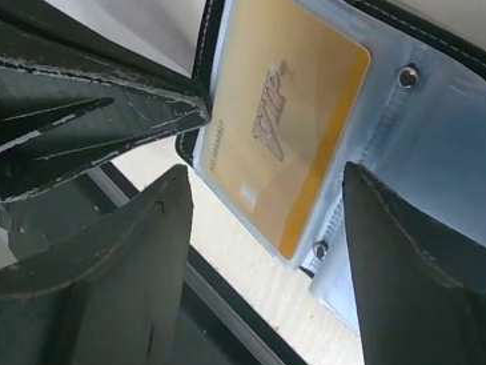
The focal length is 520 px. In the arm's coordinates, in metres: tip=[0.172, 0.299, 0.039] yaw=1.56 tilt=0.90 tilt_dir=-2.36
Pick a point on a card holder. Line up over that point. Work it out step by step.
Card holder: pixel (480, 145)
Spot straight below the gripper: (308, 156)
Gap right in the picture ~ 0.052 m
Gap up in the picture ~ 0.015 m
Picture right, in the arm's axes = (cos(yaw), sin(yaw)) = (cos(1.56), sin(1.56)) = (0.011, 1.000)
Picture up, in the arm's axes = (-sin(yaw), cos(yaw)) = (-1.000, 0.011)
Move = gap right * picture right + gap up * picture up = 0.052 * (0.011, 1.000) + 0.015 * (-1.000, 0.011) = (-0.014, 0.052) m
New position = tip + move = (0.172, 0.299) + (-0.014, 0.052) = (0.158, 0.351) m
Distance to move = sqrt((-0.014)**2 + 0.052**2) = 0.054 m
Lined up to begin with (within 0.02 m)? 0.054 >= 0.02, so no
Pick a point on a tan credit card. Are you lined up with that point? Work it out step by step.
Tan credit card: pixel (290, 72)
Spot straight below the gripper: (308, 156)
Gap right in the picture ~ -0.006 m
Gap up in the picture ~ 0.025 m
Picture right, in the arm's axes = (cos(yaw), sin(yaw)) = (cos(1.56), sin(1.56)) = (0.011, 1.000)
Picture up, in the arm's axes = (-sin(yaw), cos(yaw)) = (-1.000, 0.011)
Move = gap right * picture right + gap up * picture up = -0.006 * (0.011, 1.000) + 0.025 * (-1.000, 0.011) = (-0.025, -0.006) m
New position = tip + move = (0.172, 0.299) + (-0.025, -0.006) = (0.147, 0.293) m
Distance to move = sqrt((-0.025)**2 + (-0.006)**2) = 0.026 m
Lined up (within 0.02 m)? 0.026 >= 0.02, so no
